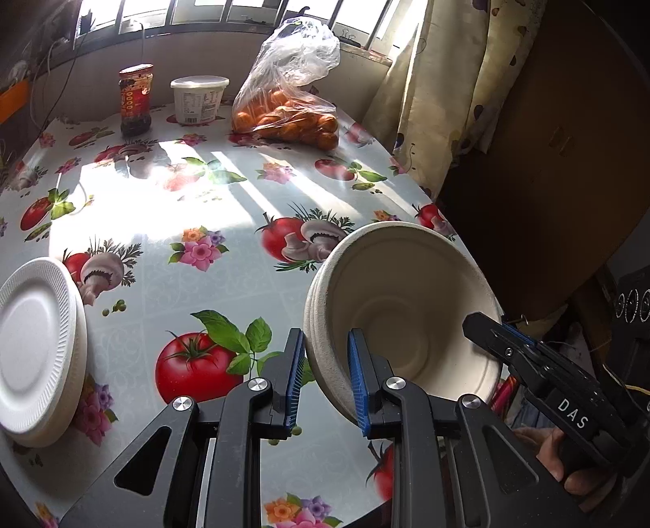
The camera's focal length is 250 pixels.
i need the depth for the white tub 13.1 inches
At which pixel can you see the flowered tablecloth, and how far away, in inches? 194,191, 10.4 inches
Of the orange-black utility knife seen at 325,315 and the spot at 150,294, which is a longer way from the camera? no orange-black utility knife in this image
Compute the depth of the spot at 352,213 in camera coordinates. 12.8 inches
